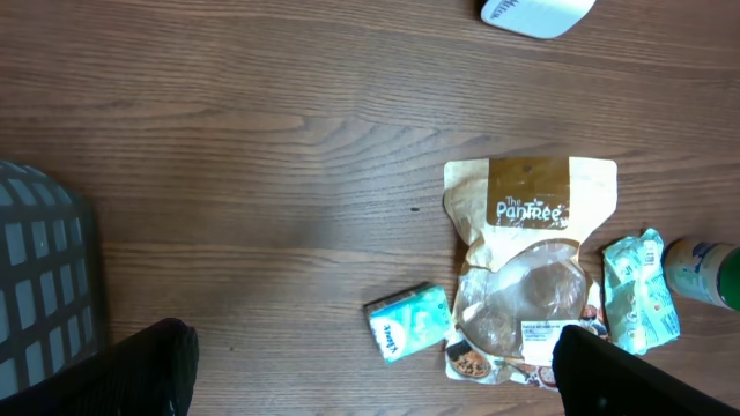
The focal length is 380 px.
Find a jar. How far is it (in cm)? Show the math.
Position in the image: (705, 272)
Endpoints: (699, 300), (707, 243)
Size in pixels = √((707 - 699)² + (300 - 243)²) = 58 px
Actual size ≈ 6.1 cm
Distance from the camera = focal length · actual size / size in pixels = 380 · 6.1 / 58 = 40.0 cm
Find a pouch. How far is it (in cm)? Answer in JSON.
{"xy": [532, 272], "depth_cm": 35.0}
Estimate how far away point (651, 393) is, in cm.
6.4
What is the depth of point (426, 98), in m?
0.368
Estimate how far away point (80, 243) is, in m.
0.281
